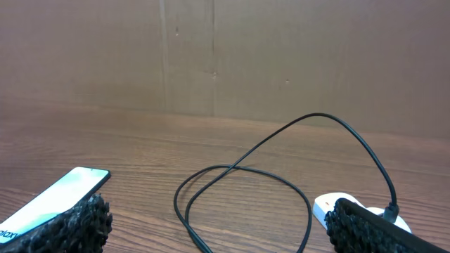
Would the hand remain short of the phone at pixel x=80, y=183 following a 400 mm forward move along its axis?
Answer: no
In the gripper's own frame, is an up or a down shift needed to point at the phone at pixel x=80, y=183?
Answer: Go down.
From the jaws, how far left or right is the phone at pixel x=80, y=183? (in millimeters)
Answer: Should be 241 mm to the left.
